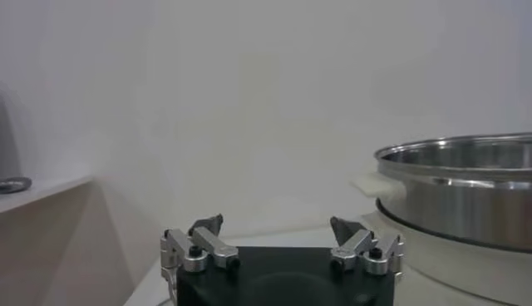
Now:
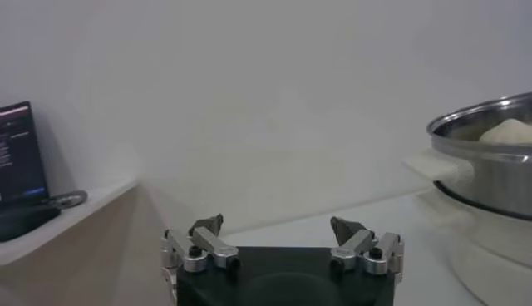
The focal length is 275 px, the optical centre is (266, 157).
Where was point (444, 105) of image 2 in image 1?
[398, 142]
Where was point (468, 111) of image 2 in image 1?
[412, 146]
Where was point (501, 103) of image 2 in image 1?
[439, 143]
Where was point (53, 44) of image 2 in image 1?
[27, 25]
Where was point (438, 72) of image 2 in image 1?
[395, 112]
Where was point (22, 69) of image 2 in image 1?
out of view
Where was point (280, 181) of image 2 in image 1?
[239, 195]
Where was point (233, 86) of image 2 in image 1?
[205, 96]
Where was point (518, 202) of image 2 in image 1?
[438, 221]
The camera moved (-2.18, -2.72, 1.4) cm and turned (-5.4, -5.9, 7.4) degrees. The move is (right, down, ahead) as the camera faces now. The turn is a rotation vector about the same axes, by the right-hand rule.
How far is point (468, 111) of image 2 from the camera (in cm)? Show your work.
In image 1: (412, 146)
Lens distortion: small
Corrected for the turn = (412, 146) rotated by (5.4, 5.9, -7.4) degrees = (448, 96)
Disparity in x = 448 - 468 = -20 px
Pixels from centre = 448 - 266 = 182 px
Depth = (focal length · move right - pixels from centre · move ahead) / disparity = (275 · (-2.18) - 182 · 1.4) / (-20) = (-599.5 - 254.8) / (-20) = -854.3 / (-20) = 42.7 cm
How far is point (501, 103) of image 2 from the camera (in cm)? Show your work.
In image 1: (439, 143)
Lens distortion: small
Corrected for the turn = (439, 143) rotated by (5.4, 5.9, -7.4) degrees = (479, 89)
Disparity in x = 479 - 501 = -22 px
Pixels from centre = 479 - 266 = 213 px
Depth = (focal length · move right - pixels from centre · move ahead) / disparity = (275 · (-2.18) - 213 · 1.4) / (-22) = (-599.5 - 298.2) / (-22) = -897.7 / (-22) = 40.8 cm
